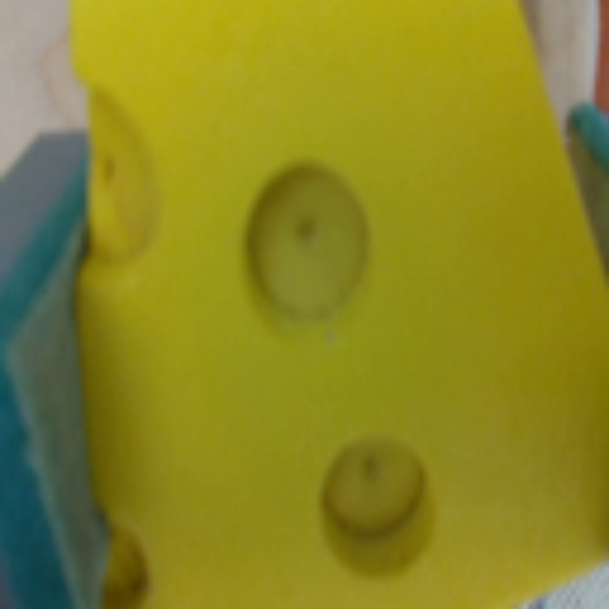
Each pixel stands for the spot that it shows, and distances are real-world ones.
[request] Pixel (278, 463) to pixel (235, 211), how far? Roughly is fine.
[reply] 23mm
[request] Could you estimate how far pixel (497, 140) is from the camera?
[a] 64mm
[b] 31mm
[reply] [a] 64mm
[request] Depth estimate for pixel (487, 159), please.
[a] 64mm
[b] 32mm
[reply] [a] 64mm
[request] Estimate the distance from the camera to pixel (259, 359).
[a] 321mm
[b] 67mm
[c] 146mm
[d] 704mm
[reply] [b] 67mm
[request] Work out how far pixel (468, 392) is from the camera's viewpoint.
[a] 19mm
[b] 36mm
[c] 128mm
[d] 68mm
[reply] [d] 68mm
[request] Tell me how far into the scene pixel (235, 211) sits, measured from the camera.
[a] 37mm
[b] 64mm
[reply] [b] 64mm
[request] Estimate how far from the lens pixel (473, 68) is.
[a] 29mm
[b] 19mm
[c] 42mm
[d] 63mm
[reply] [d] 63mm
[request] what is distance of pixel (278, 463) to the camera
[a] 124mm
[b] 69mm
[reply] [b] 69mm
